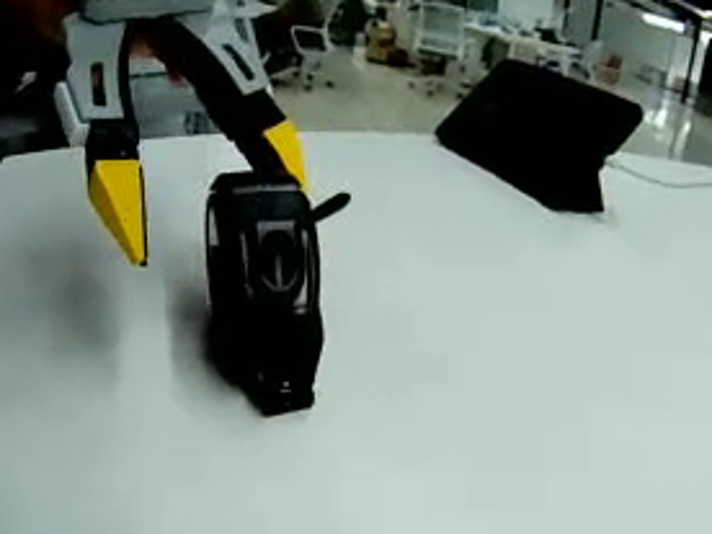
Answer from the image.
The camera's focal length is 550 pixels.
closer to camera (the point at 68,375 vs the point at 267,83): the point at 68,375
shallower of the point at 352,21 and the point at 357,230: the point at 357,230
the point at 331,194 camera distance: 0.47 meters
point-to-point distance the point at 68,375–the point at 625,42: 6.06 meters
